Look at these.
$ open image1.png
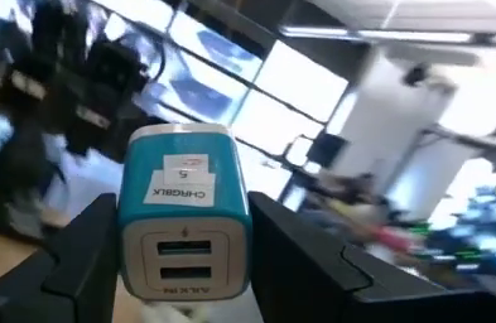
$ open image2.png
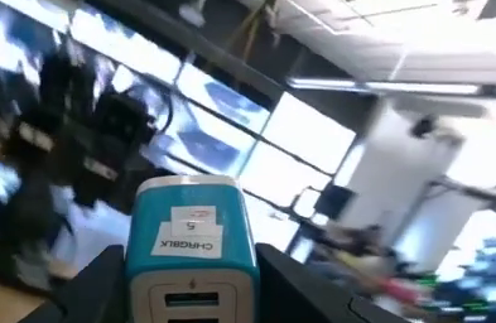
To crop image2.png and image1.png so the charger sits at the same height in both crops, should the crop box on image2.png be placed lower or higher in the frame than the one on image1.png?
lower
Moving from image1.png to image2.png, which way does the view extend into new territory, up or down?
up
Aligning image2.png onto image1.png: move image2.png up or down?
up
